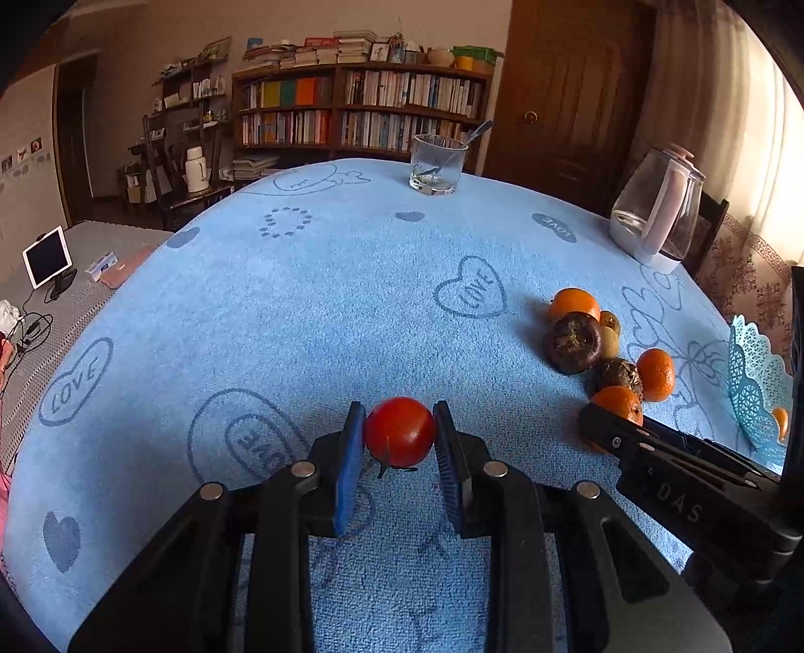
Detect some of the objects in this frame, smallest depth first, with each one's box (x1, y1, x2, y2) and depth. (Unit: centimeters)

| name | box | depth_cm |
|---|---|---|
| clear drinking glass | [409, 134, 468, 195] | 36.9 |
| white thermos | [185, 146, 210, 193] | 121.1 |
| wooden chair | [143, 106, 233, 231] | 124.3 |

